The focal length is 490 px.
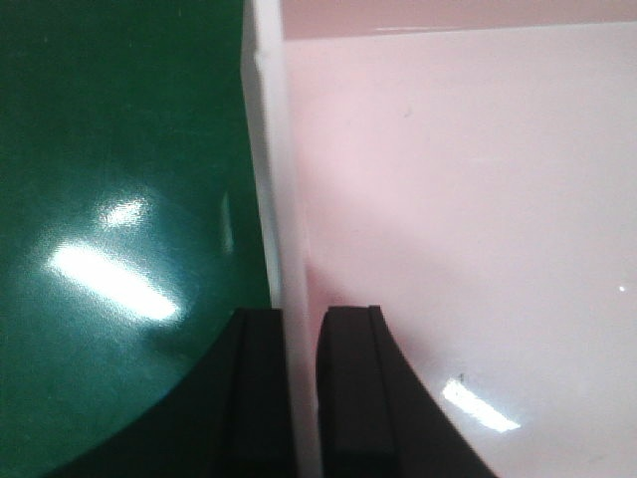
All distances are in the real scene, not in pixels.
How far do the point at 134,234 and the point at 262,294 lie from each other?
0.232ft

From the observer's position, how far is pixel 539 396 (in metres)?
0.218

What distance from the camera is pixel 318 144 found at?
0.714 ft

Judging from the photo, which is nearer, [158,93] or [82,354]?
[82,354]

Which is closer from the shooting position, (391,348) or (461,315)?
(391,348)

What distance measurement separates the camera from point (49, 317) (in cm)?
23.2

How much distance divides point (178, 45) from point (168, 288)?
0.125 meters

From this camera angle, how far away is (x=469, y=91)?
0.716 feet

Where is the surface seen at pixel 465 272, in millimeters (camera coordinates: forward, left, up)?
(220, -70, -24)

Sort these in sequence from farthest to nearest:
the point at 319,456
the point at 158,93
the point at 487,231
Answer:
the point at 158,93 > the point at 487,231 > the point at 319,456

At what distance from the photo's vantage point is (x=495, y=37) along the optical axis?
22.1cm

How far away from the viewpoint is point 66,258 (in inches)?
9.47

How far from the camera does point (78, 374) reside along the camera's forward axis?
0.223 metres

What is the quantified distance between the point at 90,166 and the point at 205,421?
20.1cm

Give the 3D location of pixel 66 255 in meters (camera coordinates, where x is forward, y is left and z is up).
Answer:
(0.241, 0.117, -0.018)

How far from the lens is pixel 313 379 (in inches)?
3.49

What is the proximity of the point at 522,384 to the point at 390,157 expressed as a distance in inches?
4.54

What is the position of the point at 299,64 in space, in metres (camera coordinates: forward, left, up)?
(0.200, 0.003, 0.062)

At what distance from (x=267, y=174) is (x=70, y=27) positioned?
5.00 inches

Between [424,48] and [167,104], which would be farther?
[167,104]

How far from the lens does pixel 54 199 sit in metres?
0.240

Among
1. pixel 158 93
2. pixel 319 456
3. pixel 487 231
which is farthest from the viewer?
pixel 158 93

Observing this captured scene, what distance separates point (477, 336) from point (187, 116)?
175 millimetres
